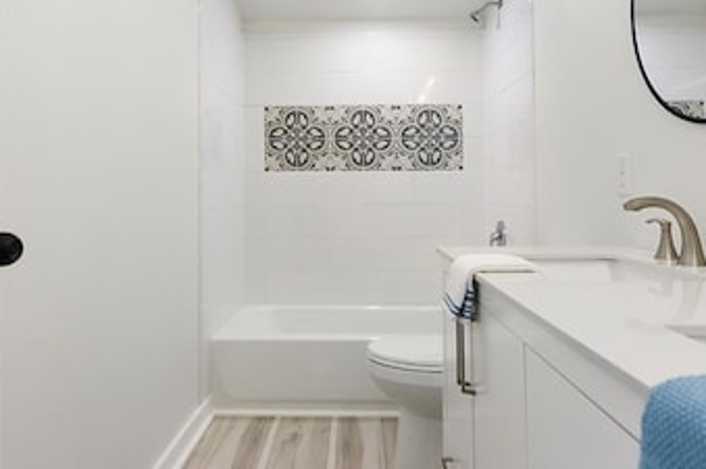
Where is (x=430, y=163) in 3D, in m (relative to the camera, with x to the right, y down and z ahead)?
(0.52, -0.49, 3.78)

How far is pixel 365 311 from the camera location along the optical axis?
3.71 metres

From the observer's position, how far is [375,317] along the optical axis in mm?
3698

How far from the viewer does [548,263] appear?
5.00 ft

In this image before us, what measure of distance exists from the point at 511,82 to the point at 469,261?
196 cm

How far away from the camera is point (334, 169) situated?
378 cm

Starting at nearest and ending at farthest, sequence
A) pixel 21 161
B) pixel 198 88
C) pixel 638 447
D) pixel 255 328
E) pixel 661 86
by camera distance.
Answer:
1. pixel 638 447
2. pixel 21 161
3. pixel 661 86
4. pixel 198 88
5. pixel 255 328

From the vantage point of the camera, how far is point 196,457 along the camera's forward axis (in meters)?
2.40

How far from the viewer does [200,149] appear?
2.57 meters

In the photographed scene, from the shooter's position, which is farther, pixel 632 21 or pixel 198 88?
pixel 198 88

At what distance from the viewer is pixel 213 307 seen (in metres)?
2.89

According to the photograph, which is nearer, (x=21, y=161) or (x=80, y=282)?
(x=21, y=161)

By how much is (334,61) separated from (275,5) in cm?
54

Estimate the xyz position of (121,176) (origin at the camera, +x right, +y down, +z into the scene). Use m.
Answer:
(-0.69, -0.18, 1.65)

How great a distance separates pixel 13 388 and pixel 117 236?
1.88ft

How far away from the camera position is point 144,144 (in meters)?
1.83

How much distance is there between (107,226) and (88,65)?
0.43m

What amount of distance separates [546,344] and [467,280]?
17.2 inches

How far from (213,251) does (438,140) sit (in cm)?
173

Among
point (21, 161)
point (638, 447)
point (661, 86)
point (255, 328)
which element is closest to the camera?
point (638, 447)

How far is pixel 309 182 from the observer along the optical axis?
3796 millimetres

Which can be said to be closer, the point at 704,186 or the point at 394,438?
the point at 704,186

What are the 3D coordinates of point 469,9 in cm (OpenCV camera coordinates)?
(75, -147, 353)
